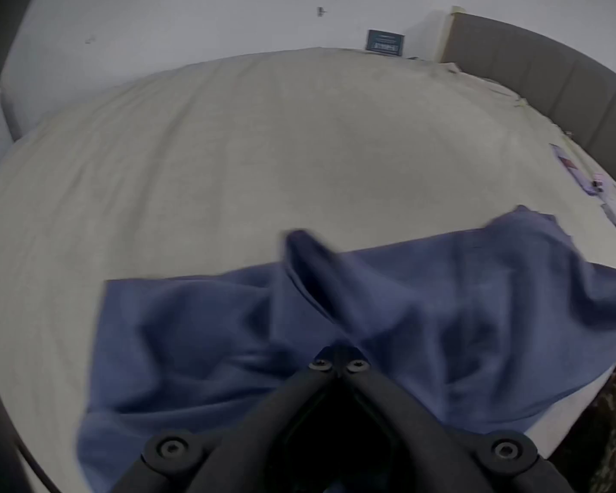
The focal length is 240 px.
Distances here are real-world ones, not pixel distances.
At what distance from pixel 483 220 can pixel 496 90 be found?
721 mm

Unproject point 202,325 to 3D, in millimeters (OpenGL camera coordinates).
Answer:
(-60, -44, -125)

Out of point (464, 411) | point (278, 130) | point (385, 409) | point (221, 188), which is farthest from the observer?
point (278, 130)

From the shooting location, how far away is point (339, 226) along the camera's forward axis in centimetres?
18.5

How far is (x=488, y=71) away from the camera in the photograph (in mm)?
560

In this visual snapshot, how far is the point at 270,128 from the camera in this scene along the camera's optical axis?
0.901ft

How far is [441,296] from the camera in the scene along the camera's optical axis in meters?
0.131

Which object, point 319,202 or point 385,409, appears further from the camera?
point 319,202

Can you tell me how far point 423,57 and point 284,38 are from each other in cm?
66.4

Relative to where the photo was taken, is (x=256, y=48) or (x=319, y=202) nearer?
(x=319, y=202)

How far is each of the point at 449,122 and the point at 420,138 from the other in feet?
0.380

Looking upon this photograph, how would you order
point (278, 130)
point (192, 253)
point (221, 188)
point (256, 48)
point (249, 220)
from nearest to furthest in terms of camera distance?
1. point (192, 253)
2. point (249, 220)
3. point (221, 188)
4. point (278, 130)
5. point (256, 48)

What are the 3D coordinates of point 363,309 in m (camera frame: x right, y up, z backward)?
(0.029, -0.033, -0.122)

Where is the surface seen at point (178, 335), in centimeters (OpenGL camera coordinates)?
(-7.5, -5.0, -12.3)

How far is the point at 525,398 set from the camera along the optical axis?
0.277 feet

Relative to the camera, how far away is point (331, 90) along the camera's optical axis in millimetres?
376

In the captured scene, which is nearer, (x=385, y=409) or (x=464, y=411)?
(x=385, y=409)

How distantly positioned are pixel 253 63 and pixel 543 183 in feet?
2.377

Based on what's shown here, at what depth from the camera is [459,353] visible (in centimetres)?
11.3

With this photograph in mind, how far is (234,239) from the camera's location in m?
0.173

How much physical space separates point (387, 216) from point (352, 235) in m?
0.038

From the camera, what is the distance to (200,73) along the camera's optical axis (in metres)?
0.500

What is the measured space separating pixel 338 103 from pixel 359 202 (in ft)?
0.740
